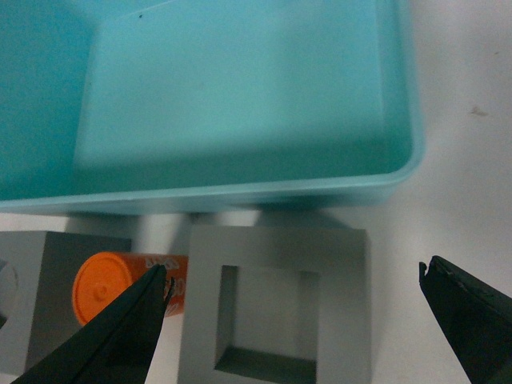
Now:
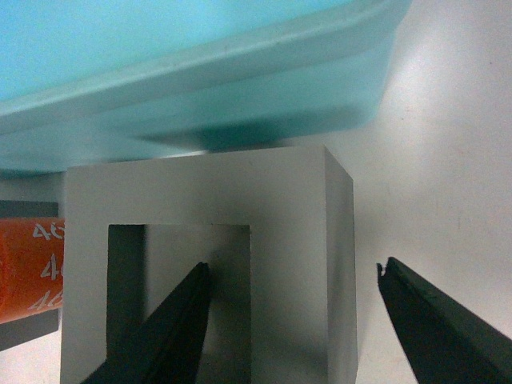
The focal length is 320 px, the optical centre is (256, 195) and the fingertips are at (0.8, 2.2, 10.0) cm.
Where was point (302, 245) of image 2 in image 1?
[353, 287]
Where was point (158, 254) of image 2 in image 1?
[247, 285]
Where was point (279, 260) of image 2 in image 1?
[338, 296]
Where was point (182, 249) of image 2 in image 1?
[264, 283]
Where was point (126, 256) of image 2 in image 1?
[228, 286]
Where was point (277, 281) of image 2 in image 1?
[337, 308]
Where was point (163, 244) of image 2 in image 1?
[251, 279]
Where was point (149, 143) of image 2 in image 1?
[228, 207]
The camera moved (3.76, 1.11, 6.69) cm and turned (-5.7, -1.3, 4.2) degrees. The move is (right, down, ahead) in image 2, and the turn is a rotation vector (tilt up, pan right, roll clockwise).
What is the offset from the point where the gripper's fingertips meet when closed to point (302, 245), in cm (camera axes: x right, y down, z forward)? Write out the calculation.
Match in image 1: (353, 287)
Lens distortion: small
With the camera's turn undone = (353, 287) rotated by (5.7, 1.3, -4.2) degrees = (364, 247)
Parallax in x = 364 - 302 = 62 px
Pixels from centre = 364 - 256 = 108 px
Depth = (focal length · move right - pixels from centre · move ahead) / parallax = (320 · 3.76 - 108 · 6.69) / 62 = (1203.2 - 722.52) / 62 = 480.68 / 62 = 7.8 cm
Right of the camera = (x - centre x) · depth / focal length = (302 - 256) · 7.8 / 320 = 1.1 cm
Down from the camera = (y - centre y) · depth / focal length = (245 - 195) · 7.8 / 320 = 1.2 cm
From the fingertips = (right, down, depth) - fingertips = (1.1, 1.2, 7.8) - (0.8, 2.2, 10.0) = (0.3, -1.0, -2.2) cm
Would the fingertips close on that exact spot? no
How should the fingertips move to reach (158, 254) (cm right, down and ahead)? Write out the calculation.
Match in image 1: (247, 285)
Lens distortion: small
With the camera's turn undone = (247, 285) rotated by (5.7, 1.3, -4.2) degrees = (260, 252)
Parallax in x = 260 - 158 = 102 px
Pixels from centre = 260 - 256 = 4 px
Depth = (focal length · move right - pixels from centre · move ahead) / parallax = (320 · 3.76 - 4 · 6.69) / 102 = (1203.2 - 26.76) / 102 = 1176.44 / 102 = 11.5 cm
Right of the camera = (x - centre x) · depth / focal length = (158 - 256) · 11.5 / 320 = -3.5 cm
Down from the camera = (y - centre y) · depth / focal length = (254 - 195) · 11.5 / 320 = 2.1 cm
From the fingertips = (right, down, depth) - fingertips = (-3.5, 2.1, 11.5) - (0.8, 2.2, 10.0) = (-4.3, -0.1, 1.5) cm
Would the fingertips close on that exact spot? maybe
